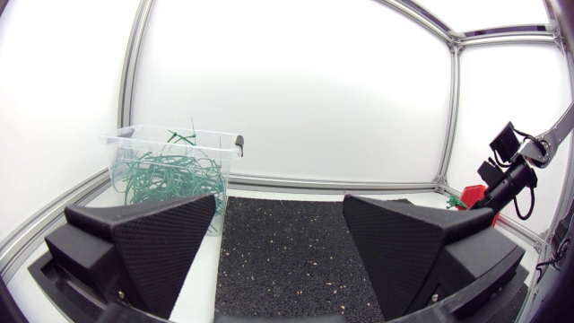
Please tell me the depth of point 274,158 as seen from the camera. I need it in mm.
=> Approximately 644 mm.
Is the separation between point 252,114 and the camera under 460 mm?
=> Nope.
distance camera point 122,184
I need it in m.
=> Approximately 0.300 m.
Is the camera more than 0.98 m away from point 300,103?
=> Nope.
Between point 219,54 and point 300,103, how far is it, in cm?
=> Approximately 29.5 cm.
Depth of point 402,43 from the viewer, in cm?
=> Approximately 63.0 cm.
